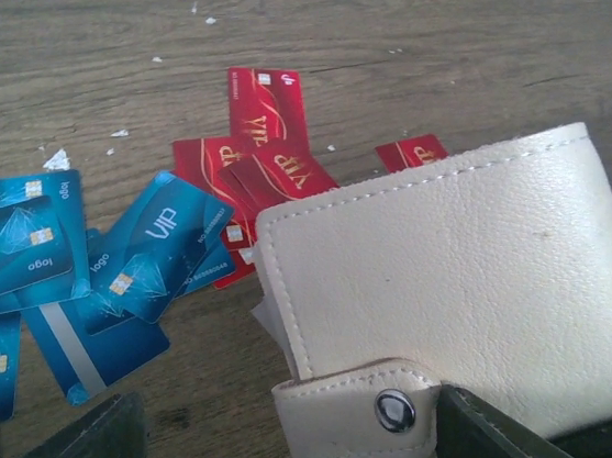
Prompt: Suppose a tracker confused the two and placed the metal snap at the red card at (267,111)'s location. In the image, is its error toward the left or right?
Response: left

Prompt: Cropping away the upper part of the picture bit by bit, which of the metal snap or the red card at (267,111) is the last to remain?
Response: the metal snap

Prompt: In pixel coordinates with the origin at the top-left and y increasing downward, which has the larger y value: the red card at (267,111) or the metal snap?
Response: the metal snap

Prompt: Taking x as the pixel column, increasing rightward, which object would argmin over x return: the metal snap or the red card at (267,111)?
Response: the red card

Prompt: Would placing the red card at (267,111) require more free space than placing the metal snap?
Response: yes

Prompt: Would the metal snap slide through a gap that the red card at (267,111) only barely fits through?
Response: yes

